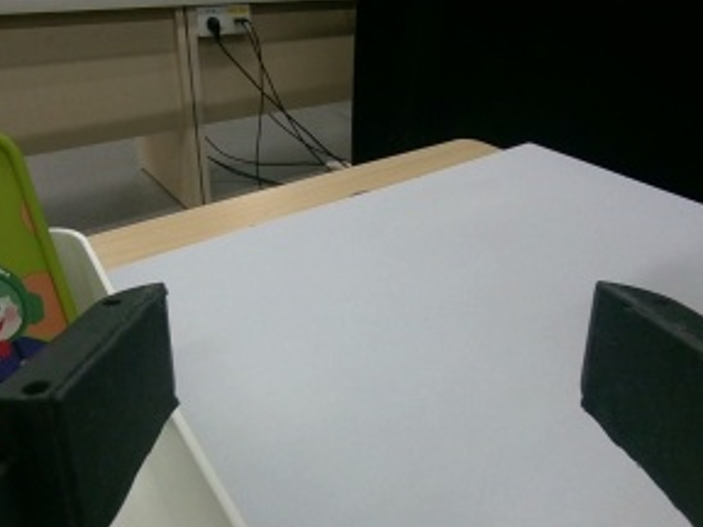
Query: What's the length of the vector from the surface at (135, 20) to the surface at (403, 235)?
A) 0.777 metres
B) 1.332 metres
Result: B)
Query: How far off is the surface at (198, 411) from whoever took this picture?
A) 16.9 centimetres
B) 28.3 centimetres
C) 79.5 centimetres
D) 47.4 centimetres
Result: B)
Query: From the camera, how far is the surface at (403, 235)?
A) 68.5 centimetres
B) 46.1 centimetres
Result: B)
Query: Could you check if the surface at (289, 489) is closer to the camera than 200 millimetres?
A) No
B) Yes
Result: A)
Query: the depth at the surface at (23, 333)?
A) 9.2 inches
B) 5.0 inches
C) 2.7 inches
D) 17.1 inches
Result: A)
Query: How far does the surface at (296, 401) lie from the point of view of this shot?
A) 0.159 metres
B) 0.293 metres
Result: B)
